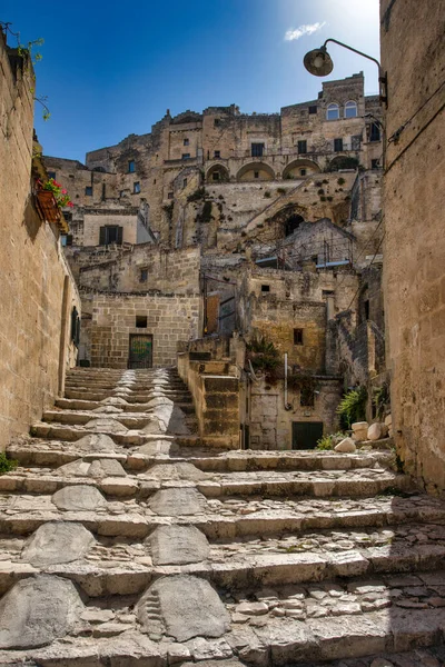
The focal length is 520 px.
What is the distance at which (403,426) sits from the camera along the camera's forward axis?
19.7 feet

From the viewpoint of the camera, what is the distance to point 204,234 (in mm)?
44844

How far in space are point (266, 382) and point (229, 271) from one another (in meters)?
13.3

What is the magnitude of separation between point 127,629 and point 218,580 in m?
0.78

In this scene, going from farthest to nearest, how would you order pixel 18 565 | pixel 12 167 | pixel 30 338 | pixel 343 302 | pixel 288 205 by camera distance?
pixel 288 205, pixel 343 302, pixel 30 338, pixel 12 167, pixel 18 565

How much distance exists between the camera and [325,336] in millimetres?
23062

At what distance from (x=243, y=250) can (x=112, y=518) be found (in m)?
35.0

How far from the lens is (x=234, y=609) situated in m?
3.36

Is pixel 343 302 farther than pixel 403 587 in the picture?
Yes

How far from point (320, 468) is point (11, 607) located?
157 inches

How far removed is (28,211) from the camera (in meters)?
6.73

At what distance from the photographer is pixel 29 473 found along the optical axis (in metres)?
5.56

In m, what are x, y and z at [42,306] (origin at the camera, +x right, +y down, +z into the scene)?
(-2.74, -0.42, 7.94)

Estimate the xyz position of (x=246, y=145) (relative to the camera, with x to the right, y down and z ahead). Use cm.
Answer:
(269, -2121, 5847)

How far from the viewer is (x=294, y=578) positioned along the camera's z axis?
376cm

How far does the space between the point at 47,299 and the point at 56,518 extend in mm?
4758

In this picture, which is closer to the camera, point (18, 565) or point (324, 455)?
point (18, 565)

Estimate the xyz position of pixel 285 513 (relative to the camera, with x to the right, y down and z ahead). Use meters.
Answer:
(0.57, 1.63, 4.71)

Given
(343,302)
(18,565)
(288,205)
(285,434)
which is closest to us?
(18,565)

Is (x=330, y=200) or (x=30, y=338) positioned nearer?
(x=30, y=338)

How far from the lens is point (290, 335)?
2305 centimetres

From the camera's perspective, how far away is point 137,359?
2150cm

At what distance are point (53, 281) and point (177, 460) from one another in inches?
176
